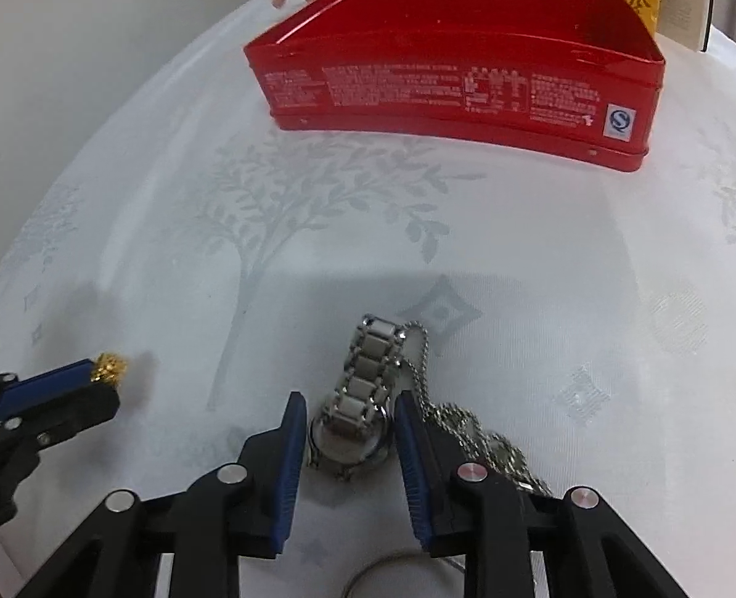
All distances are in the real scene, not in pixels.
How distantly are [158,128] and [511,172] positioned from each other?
34.8 cm

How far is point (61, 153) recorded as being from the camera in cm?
68.5

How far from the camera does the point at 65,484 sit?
0.451 feet

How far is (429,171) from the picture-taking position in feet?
0.624

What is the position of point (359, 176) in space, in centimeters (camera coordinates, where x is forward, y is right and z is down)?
(19.9, -0.4, -6.7)

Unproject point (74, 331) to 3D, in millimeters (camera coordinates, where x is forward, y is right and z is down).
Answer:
(195, -193, 21)

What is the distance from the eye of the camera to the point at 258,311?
16.7cm

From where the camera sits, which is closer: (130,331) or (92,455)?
(92,455)

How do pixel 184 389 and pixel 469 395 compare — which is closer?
pixel 469 395

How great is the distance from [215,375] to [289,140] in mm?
165

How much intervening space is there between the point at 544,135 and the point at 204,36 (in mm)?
671

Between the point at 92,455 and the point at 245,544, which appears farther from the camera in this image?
the point at 92,455

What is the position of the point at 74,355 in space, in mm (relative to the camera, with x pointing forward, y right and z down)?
(184, -184, 35)

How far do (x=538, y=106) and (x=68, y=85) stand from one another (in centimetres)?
108.1

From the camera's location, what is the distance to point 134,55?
786 millimetres

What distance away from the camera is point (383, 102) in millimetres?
198

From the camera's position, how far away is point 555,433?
0.112 m

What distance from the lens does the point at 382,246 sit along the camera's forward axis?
6.69 inches

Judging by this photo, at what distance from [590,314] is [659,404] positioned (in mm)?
46

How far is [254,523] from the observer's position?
0.216ft

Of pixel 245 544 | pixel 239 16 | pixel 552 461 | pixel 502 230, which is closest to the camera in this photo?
pixel 245 544

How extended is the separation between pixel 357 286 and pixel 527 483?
0.103m

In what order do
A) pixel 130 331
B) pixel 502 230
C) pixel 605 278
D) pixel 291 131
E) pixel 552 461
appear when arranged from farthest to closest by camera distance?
pixel 291 131 > pixel 130 331 > pixel 502 230 > pixel 605 278 > pixel 552 461
